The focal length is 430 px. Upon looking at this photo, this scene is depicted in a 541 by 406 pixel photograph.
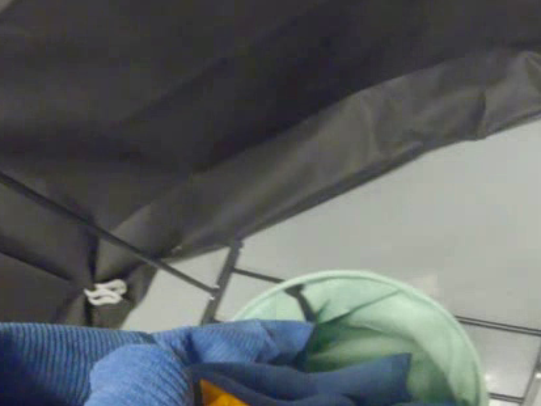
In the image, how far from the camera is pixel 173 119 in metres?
0.847

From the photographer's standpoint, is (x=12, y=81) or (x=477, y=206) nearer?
(x=12, y=81)

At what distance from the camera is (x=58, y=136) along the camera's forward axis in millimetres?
767

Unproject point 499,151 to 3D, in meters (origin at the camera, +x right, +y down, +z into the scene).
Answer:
(0.608, -0.156, 0.972)

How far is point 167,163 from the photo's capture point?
95.8 cm

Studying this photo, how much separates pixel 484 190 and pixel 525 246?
197 millimetres

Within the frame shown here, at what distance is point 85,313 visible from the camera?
1.096 m

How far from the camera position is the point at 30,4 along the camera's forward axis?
51.2 centimetres

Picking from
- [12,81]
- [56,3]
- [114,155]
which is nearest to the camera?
[56,3]

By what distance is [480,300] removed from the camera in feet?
2.670

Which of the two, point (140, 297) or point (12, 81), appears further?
point (140, 297)

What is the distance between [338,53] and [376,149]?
34.4 cm

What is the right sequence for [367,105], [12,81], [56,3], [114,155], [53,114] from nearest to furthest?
[56,3] → [12,81] → [53,114] → [114,155] → [367,105]

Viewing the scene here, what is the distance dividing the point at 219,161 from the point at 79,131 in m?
0.364

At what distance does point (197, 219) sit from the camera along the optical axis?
3.556ft

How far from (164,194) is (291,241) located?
0.370 m

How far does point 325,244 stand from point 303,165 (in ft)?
0.783

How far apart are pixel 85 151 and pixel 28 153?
0.128 metres

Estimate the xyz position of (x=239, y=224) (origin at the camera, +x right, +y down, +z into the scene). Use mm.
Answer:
(-83, 66, 1129)

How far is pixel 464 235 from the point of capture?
0.919m

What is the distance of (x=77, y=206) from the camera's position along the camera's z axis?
966mm

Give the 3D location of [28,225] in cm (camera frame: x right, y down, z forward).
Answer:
(-61.6, 6.2, 94.3)

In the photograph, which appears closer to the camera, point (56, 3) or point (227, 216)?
point (56, 3)
